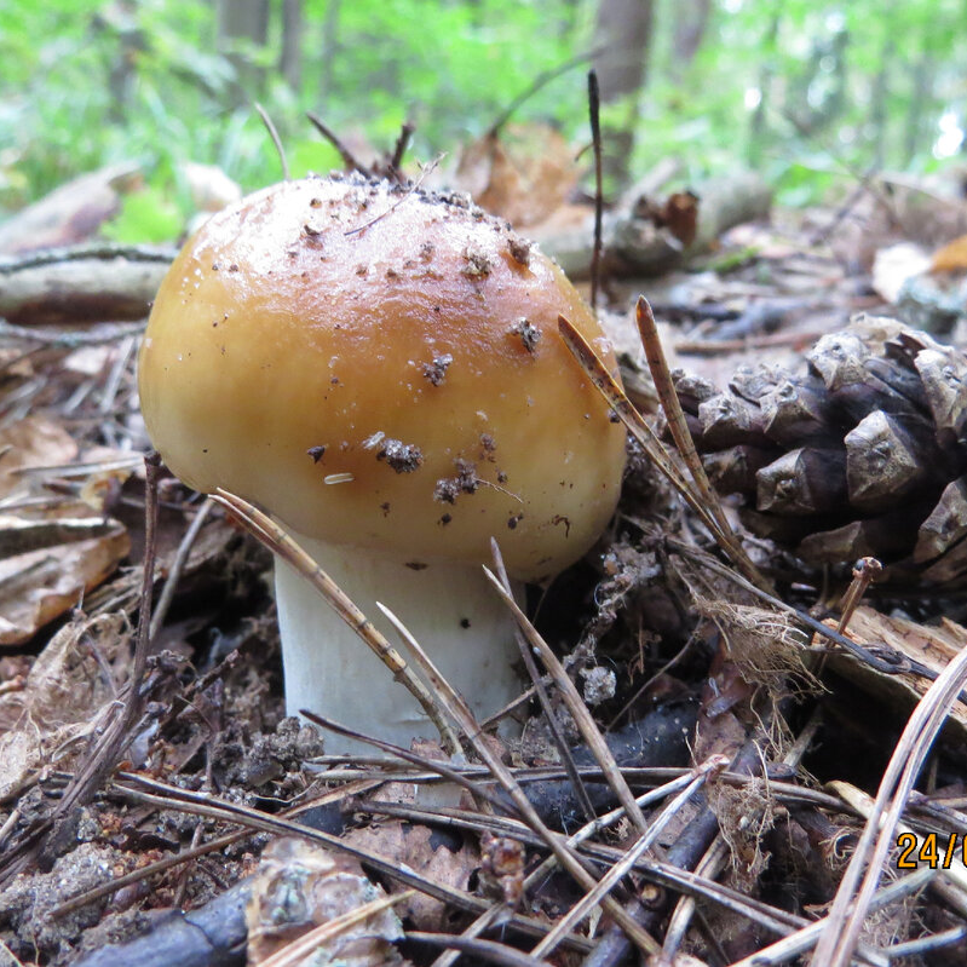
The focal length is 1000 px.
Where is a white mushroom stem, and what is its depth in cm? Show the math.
Location: (424, 612)
Edge pixels: (281, 639), (513, 645)
Size in the image = √((513 − 281)² + (645 − 639)²) = 232 px
True size ≈ 3.1 cm
Distance = focal length × true size ÷ size in the image = 1000 × 3.1 ÷ 232 = 13.4 cm
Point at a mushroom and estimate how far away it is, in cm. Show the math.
Location: (383, 424)
Edge pixels: (287, 184), (501, 707)
Size in the image = √((501 − 287)² + (707 − 184)²) = 565 px
True size ≈ 6.6 cm
Distance = focal length × true size ÷ size in the image = 1000 × 6.6 ÷ 565 = 11.7 cm
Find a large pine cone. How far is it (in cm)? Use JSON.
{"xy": [886, 453], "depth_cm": 11.9}
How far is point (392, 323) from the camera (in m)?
0.11
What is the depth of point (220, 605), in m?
0.17
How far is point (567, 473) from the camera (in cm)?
12.0
